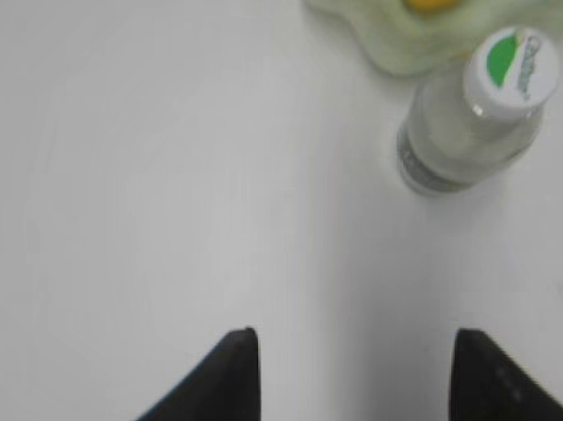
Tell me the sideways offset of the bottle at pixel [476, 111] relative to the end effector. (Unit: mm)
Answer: Right 50 millimetres.
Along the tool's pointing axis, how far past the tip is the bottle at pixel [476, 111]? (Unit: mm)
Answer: 136 millimetres.
